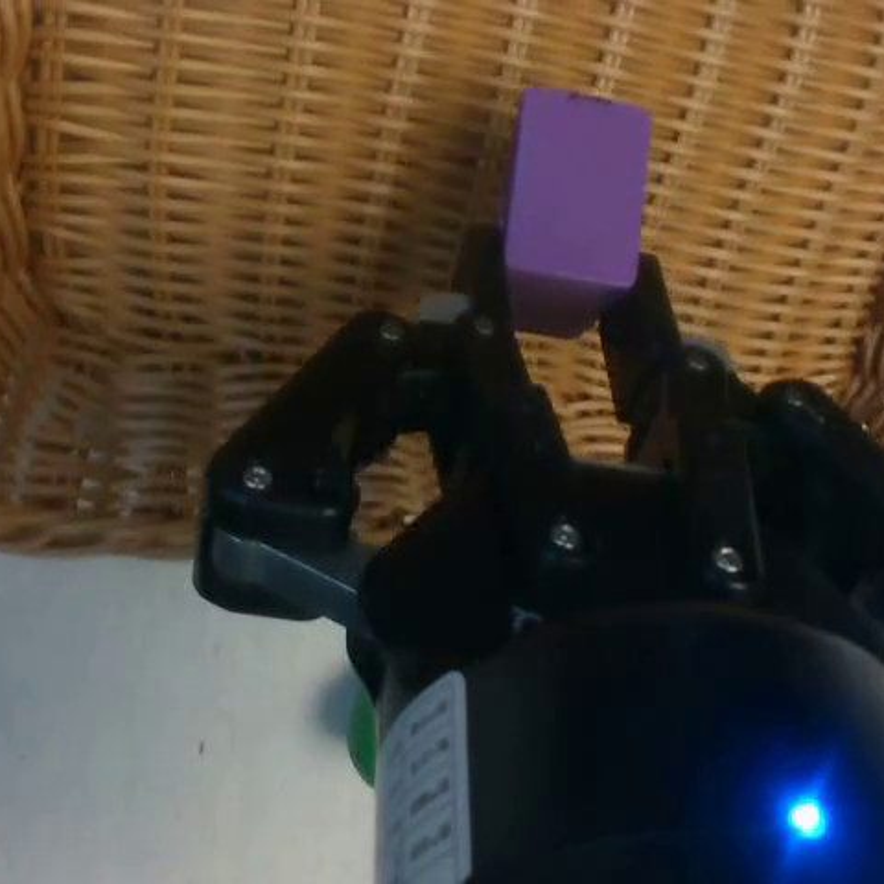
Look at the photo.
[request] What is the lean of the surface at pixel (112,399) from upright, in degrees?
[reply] 30
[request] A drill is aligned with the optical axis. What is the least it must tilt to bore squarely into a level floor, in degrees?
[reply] 32
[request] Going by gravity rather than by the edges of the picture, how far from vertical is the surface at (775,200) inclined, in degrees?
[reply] 89
